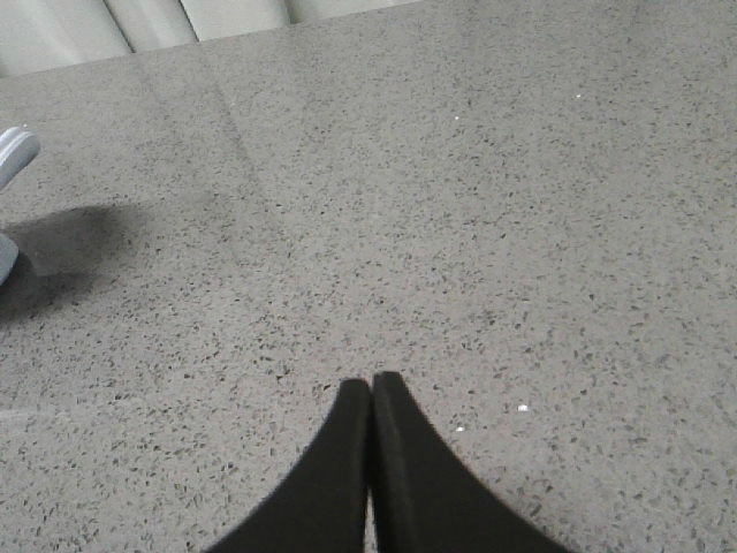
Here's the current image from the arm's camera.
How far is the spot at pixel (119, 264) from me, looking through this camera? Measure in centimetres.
Around 32.6 centimetres

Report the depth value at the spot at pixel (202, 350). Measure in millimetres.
Around 263 millimetres

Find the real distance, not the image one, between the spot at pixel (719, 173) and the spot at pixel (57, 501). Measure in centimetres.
Around 32.3 centimetres

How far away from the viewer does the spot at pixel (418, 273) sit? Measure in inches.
Around 10.5 inches

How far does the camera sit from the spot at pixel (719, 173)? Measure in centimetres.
Around 27.2 centimetres

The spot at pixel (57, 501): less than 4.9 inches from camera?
No

